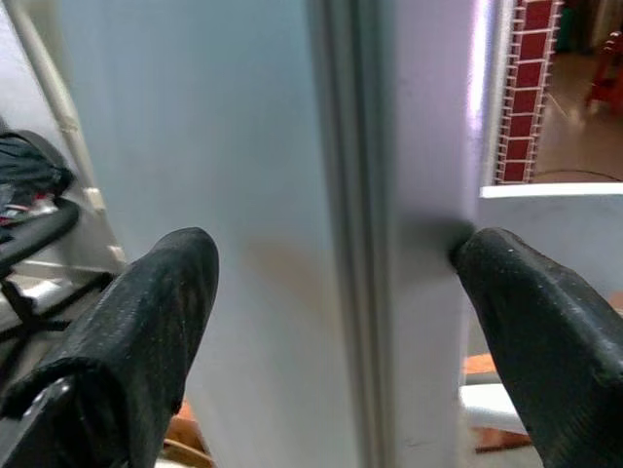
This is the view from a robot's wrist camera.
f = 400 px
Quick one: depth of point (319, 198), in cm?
10.0
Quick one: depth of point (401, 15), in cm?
7.6
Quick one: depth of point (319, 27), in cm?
7.9
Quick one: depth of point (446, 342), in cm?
12.0
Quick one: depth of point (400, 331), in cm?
11.6
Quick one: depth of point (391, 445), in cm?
14.7
